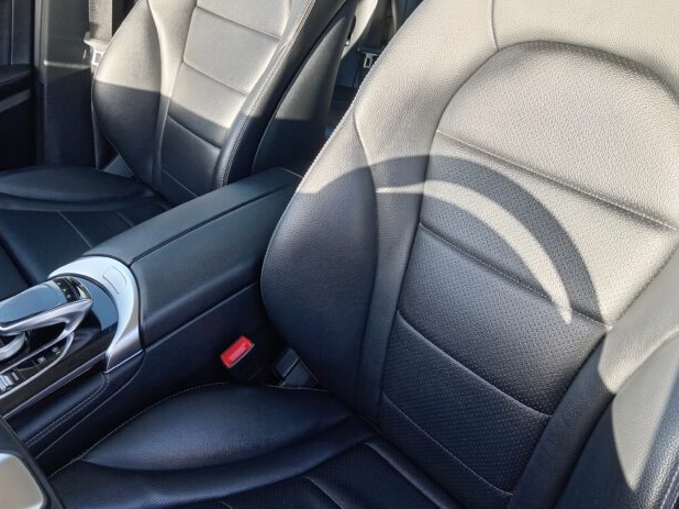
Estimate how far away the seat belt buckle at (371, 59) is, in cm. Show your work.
Opposite edges: (367, 46), (367, 71)
Actual size ≈ 6.9 cm
Size in the image = 71 − 46 = 25 px
Focal length ≈ 630 px
Distance = focal length × actual size ÷ size in the image = 630 × 6.9 ÷ 25 = 173.9 cm
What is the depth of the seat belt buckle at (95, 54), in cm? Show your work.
Opposite edges: (107, 42), (92, 72)
Actual size ≈ 7.0 cm
Size in the image = √((107 − 92)² + (72 − 42)²) = 34 px
Distance = focal length × actual size ÷ size in the image = 630 × 7.0 ÷ 34 = 129.7 cm
